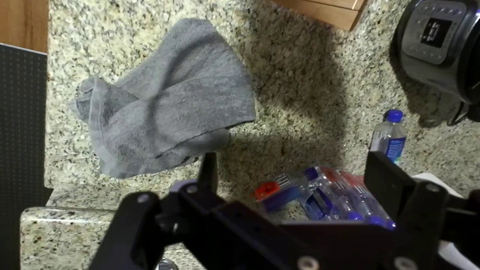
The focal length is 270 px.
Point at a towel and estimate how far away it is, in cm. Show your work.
Pixel: (198, 99)
Edge pixels: (94, 150), (240, 59)
Size in the image = √((240 - 94)² + (150 - 59)²) = 172 px
True size ≈ 30.8 cm
Distance = focal length × true size / size in the image = 270 × 30.8 / 172 = 48.3 cm
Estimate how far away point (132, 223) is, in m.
0.092
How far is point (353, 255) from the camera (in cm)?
8.2
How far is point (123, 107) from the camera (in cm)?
47.7
